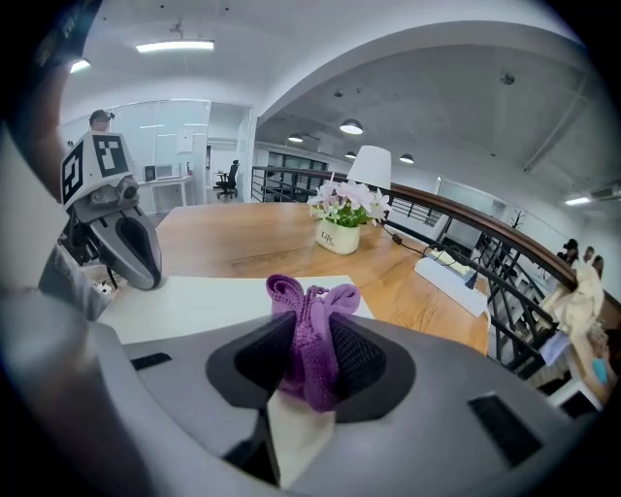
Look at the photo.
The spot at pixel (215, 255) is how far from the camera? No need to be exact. Approximately 1 ft
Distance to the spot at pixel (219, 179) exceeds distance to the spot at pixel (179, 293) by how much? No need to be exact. Approximately 14 ft
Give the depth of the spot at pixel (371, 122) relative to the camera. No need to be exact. Approximately 12 ft
